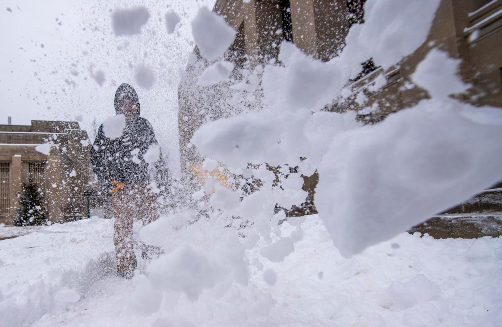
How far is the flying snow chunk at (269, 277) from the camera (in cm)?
148.3
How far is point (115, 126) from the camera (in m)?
2.123
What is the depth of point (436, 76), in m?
1.031
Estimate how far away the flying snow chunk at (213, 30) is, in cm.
161.7
